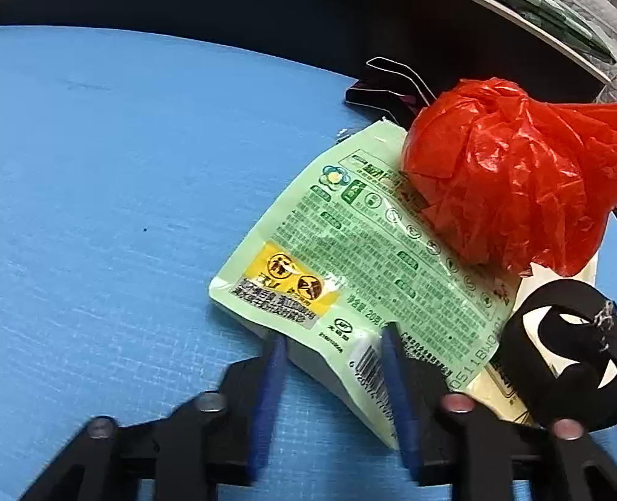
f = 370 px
more distant: the spot at (320,375) or the spot at (159,90)	The spot at (159,90).
the spot at (246,365) depth estimate	9.8 cm.
the spot at (112,100) camera distance	18.8 cm.
Euclidean distance the spot at (320,375) to the spot at (246,365)	3.9 cm.
